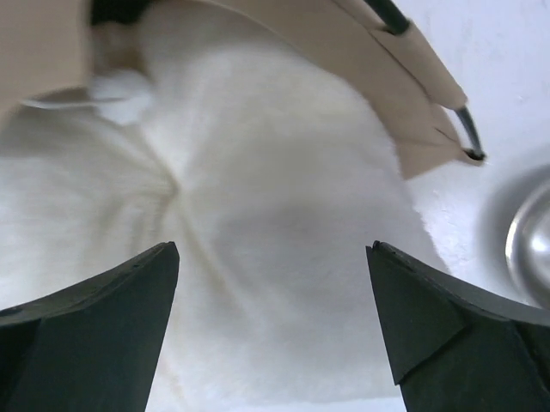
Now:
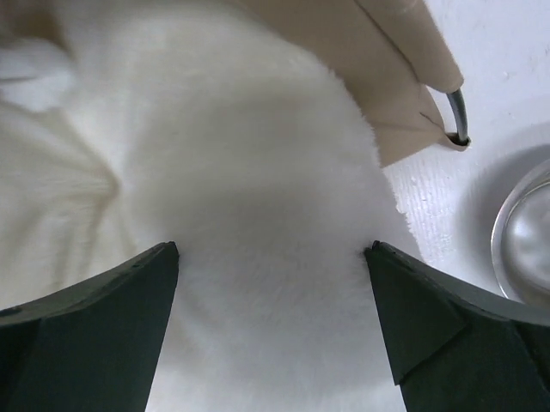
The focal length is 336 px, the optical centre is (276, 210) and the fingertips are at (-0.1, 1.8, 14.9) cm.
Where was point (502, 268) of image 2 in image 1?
[519, 275]
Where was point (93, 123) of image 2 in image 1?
[163, 135]
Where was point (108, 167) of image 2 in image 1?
[171, 173]
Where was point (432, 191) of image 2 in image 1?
[453, 203]
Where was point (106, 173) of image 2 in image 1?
[168, 177]
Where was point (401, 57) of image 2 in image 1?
[415, 82]
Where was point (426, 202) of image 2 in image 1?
[447, 213]
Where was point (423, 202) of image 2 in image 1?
[444, 214]
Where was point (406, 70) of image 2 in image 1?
[420, 92]
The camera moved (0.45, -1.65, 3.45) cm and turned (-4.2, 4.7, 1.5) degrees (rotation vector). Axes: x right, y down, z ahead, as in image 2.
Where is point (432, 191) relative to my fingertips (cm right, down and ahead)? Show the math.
Match in image 1: (453, 203)
Lens distortion: small
Corrected for the turn = (453, 203) rotated by (4.2, -4.7, -1.5) degrees = (419, 175)
Disparity in y = 175 − 191 = -16 px
Pixels from centre = 175 − 210 = -35 px
Depth = (focal length × move down − pixels from centre × move ahead) / disparity = (336 × (-1.65) − (-35) × 3.45) / (-16) = (-554.4 − (-120.75)) / (-16) = -433.65 / (-16) = 27.1 cm
Right of the camera = (x − centre x) × depth / focal length = (432 − 276) × 27.1 / 336 = 12.6 cm
Down from the camera = (y − centre y) × depth / focal length = (191 − 210) × 27.1 / 336 = -1.5 cm
From the fingertips = (right, down, depth) − fingertips = (12.6, -1.5, 27.1) − (-0.1, 1.8, 14.9) = (12.7, -3.3, 12.2) cm
Between the fingers? no
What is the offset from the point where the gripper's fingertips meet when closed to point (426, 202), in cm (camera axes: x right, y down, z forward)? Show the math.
Match in image 1: (447, 213)
Lens distortion: small
Corrected for the turn = (447, 213) rotated by (4.2, -4.7, -1.5) degrees = (414, 185)
Disparity in y = 185 − 202 = -17 px
Pixels from centre = 185 − 210 = -25 px
Depth = (focal length × move down − pixels from centre × move ahead) / disparity = (336 × (-1.65) − (-25) × 3.45) / (-17) = (-554.4 − (-86.25)) / (-17) = -468.15 / (-17) = 27.5 cm
Right of the camera = (x − centre x) × depth / focal length = (426 − 276) × 27.5 / 336 = 12.3 cm
Down from the camera = (y − centre y) × depth / focal length = (202 − 210) × 27.5 / 336 = -0.7 cm
From the fingertips = (right, down, depth) − fingertips = (12.3, -0.7, 27.5) − (-0.1, 1.8, 14.9) = (12.4, -2.5, 12.6) cm
Between the fingers? no
